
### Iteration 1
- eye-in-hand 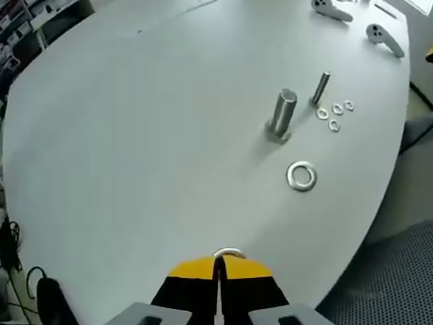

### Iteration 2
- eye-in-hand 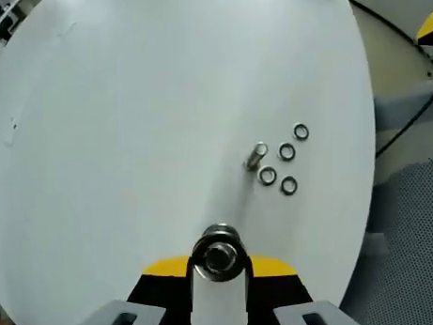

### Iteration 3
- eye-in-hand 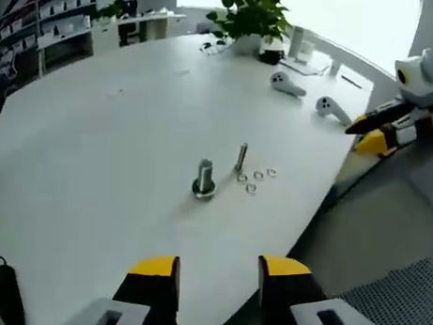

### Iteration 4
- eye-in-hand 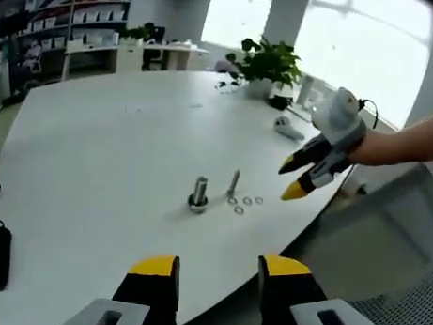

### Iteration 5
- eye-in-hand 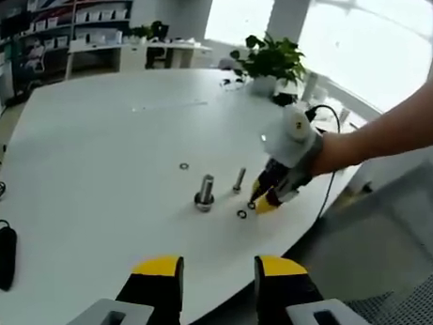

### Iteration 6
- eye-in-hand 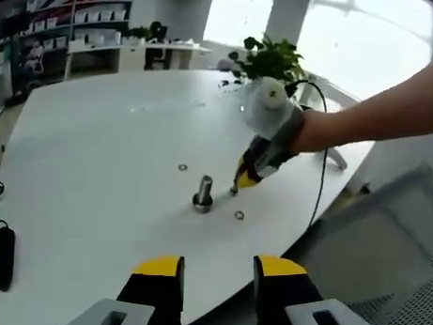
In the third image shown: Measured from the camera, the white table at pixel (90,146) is 0.355 meters away.
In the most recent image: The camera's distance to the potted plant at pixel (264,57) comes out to 0.923 meters.
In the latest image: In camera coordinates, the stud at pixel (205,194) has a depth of 0.334 meters.
